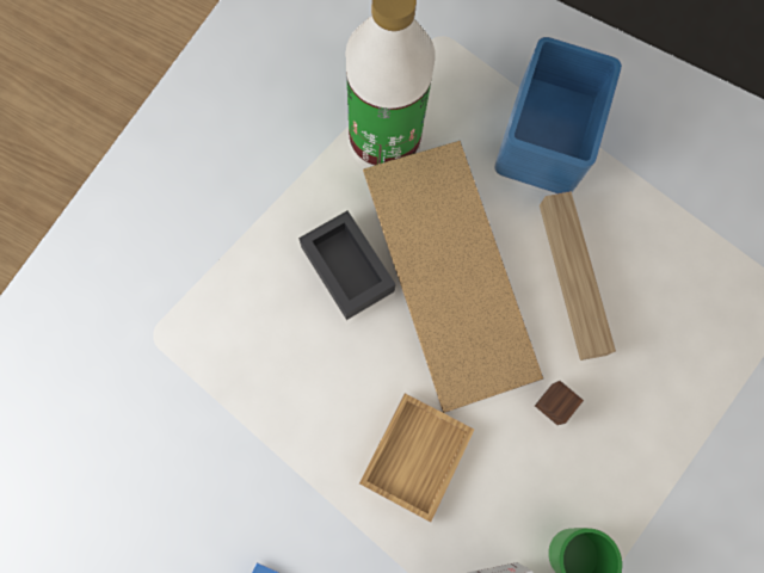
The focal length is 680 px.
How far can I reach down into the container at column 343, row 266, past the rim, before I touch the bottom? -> 1.7 cm
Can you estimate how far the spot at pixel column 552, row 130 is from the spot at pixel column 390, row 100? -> 20.6 cm
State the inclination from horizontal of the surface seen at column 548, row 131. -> 0°
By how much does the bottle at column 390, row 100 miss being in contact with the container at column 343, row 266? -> 5.3 cm
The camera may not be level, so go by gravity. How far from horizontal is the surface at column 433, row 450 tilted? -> 0°
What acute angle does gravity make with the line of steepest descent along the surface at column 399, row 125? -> 0°
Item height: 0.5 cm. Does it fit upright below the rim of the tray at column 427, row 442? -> yep
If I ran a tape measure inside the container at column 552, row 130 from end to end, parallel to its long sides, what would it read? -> 10.2 cm
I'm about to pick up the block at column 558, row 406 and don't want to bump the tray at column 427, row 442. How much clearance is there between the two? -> 5.8 cm
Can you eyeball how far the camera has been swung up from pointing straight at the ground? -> 15°
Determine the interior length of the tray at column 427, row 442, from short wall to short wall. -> 7.3 cm
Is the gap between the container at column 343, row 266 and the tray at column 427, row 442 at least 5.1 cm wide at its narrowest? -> yep
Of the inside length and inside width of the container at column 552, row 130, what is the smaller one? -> 6.7 cm
